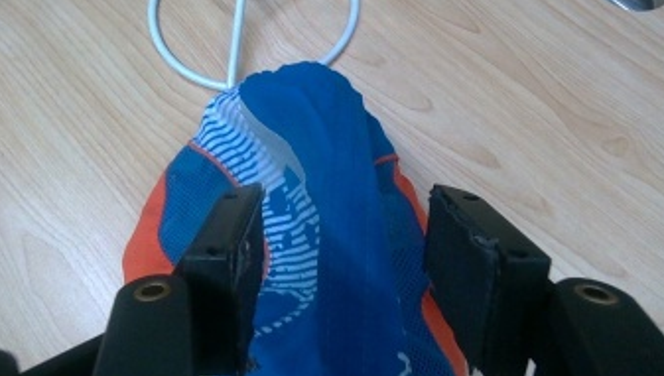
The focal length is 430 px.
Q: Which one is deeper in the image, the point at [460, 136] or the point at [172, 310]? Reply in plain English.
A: Given the point at [172, 310] and the point at [460, 136], the farther one from the lens is the point at [460, 136].
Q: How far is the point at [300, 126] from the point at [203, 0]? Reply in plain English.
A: The straight-line distance between the point at [300, 126] and the point at [203, 0] is 0.176 m.
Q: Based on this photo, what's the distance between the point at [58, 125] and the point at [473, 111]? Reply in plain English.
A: The 3D distance between the point at [58, 125] and the point at [473, 111] comes to 0.250 m.
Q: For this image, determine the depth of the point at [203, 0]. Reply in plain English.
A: Seen from the camera, the point at [203, 0] lies at a depth of 0.283 m.
